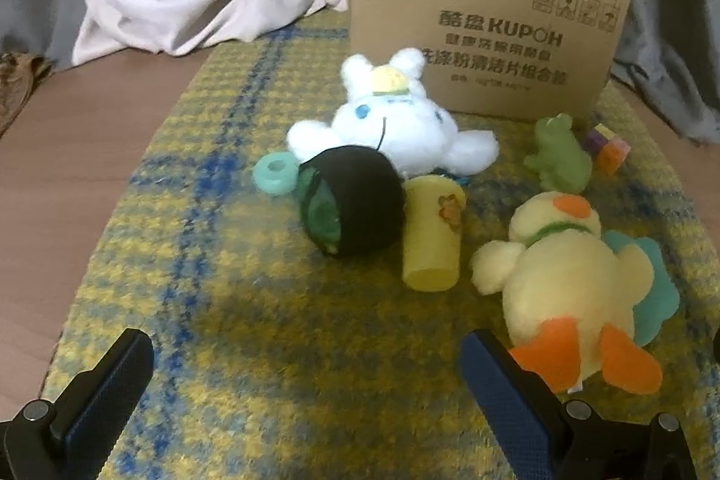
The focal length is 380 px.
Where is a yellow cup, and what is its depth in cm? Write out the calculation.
Pixel: (434, 198)
Edge pixels: (433, 291), (435, 175)
Size in the image = √((435 − 433)² + (291 − 175)²) = 116 px
True size ≈ 6.4 cm
Depth = focal length × true size / size in the image = 380 × 6.4 / 116 = 21.0 cm
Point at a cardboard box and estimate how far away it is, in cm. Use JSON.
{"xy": [515, 25], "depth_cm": 22.1}
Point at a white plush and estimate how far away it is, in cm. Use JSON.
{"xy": [390, 115], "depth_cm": 21.9}
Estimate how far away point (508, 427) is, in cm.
7.2
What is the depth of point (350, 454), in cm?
15.0
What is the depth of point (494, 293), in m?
0.194
